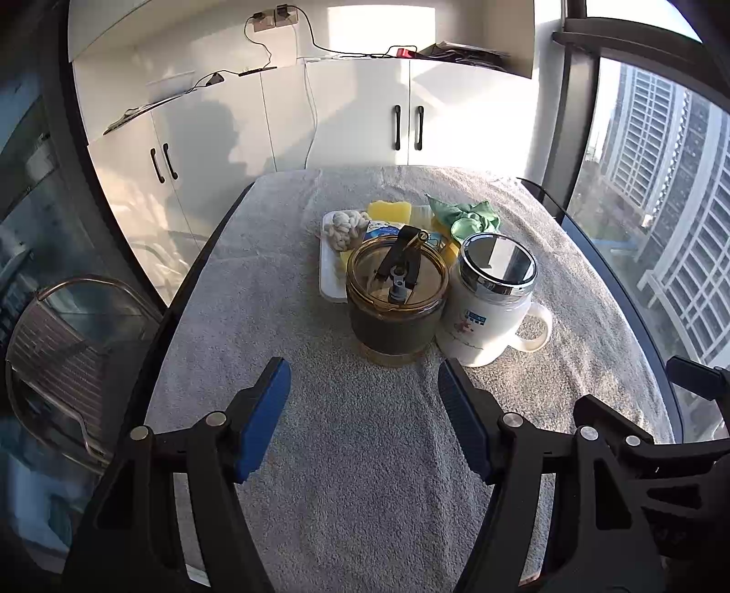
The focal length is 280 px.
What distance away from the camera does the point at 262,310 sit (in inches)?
13.61

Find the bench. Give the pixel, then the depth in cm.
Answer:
[365, 478], 20.7 cm

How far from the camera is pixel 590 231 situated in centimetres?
78.2

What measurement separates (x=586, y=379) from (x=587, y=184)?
75.9 cm

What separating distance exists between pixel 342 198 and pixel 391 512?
524mm

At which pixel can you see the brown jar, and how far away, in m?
(394, 300), 0.214 m

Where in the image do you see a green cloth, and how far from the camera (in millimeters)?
[465, 216], 357 millimeters

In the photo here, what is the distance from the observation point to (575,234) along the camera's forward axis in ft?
1.553

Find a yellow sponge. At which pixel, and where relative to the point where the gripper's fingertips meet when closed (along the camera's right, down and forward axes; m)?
(390, 210), offset (0.043, -0.157, 0.280)

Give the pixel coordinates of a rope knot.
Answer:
[346,225]

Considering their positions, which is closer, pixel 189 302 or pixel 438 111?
pixel 189 302

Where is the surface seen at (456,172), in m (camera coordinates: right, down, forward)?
(0.237, -0.301, 0.635)

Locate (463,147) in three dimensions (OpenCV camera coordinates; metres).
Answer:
(0.290, -0.413, 0.690)

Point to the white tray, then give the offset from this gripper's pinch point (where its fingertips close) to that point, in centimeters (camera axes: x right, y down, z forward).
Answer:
(329, 278), offset (-4.1, -5.1, 21.6)

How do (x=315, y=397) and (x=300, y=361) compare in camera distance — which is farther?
(x=300, y=361)

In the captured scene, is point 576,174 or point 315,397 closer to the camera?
point 315,397

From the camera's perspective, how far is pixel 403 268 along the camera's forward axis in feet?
0.781

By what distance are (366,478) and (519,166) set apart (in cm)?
90.0

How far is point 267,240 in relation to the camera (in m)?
0.454

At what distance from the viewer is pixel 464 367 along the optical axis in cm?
28.1

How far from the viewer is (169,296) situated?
114.2cm

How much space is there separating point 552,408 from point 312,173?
2.212 ft

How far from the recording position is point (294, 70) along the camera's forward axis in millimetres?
530
